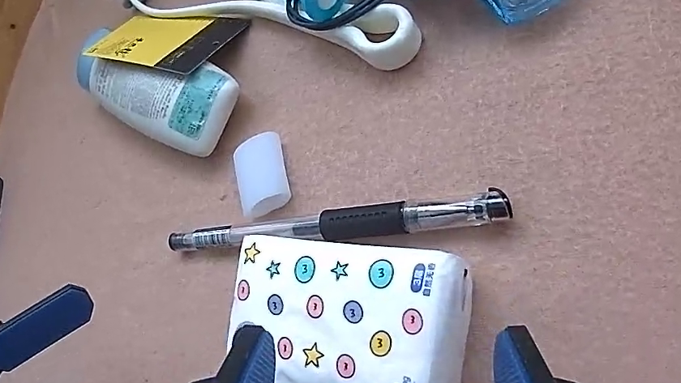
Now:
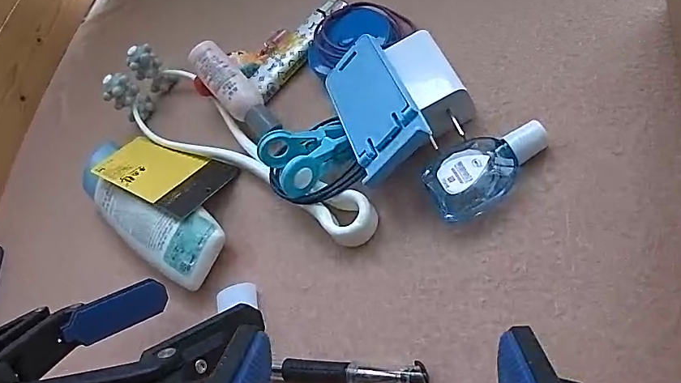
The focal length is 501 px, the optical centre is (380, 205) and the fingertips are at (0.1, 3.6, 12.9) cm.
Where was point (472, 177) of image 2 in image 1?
out of view
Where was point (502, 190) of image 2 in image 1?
out of view
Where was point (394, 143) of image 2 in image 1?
out of view
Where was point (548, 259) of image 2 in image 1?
[633, 56]
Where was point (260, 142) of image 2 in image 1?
out of view
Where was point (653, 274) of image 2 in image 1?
out of view
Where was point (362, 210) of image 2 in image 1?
[402, 23]
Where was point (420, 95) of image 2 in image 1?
out of view
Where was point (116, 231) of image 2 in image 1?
[115, 115]
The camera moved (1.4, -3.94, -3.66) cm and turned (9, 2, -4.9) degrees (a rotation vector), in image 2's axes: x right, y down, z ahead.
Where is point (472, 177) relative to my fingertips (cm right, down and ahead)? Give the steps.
Same point in image 1: out of view, so can't triangulate
Estimated depth ≈ 19.5 cm
Right of the camera = (x − centre x) × depth ÷ focal length = (472 − 380) × 19.5 ÷ 501 = 3.6 cm
Down from the camera = (y − centre y) × depth ÷ focal length = (177 − 205) × 19.5 ÷ 501 = -1.1 cm
Offset = (right, down, depth) − fingertips = (3.6, -1.1, 19.5) − (0.1, 3.6, 12.9) = (3.5, -4.7, 6.6) cm
If I closed now, would that point be between the fingertips? no
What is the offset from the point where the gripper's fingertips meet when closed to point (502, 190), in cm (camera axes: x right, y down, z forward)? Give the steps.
Same point in image 1: out of view, so can't triangulate
Estimated depth ≈ 19.7 cm
Right of the camera = (x − centre x) × depth ÷ focal length = (502 − 380) × 19.7 ÷ 501 = 4.8 cm
Down from the camera = (y − centre y) × depth ÷ focal length = (190 − 205) × 19.7 ÷ 501 = -0.6 cm
Offset = (right, down, depth) − fingertips = (4.8, -0.6, 19.7) − (0.1, 3.6, 12.9) = (4.7, -4.2, 6.8) cm
If I closed now, would that point be between the fingertips? no
